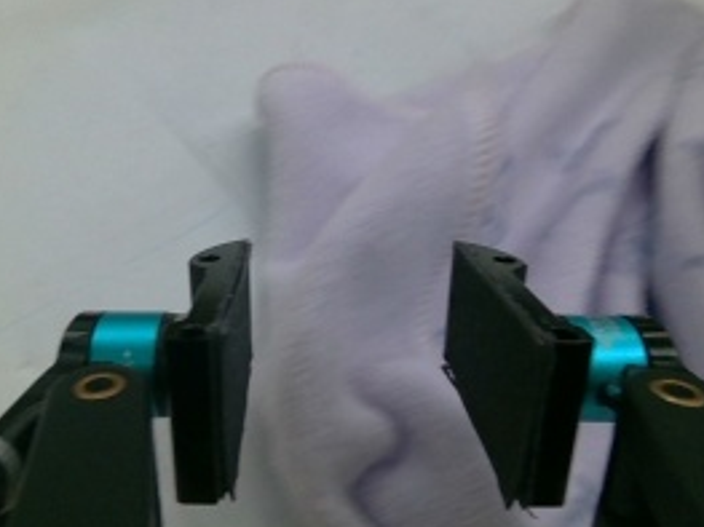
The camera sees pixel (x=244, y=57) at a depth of 9.1 inches.
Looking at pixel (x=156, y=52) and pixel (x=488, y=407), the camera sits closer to pixel (x=488, y=407).
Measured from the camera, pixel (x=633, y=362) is 3.0 inches away.
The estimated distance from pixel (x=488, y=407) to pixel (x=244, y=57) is 7.4 inches.
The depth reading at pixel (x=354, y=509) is 3.8 inches.
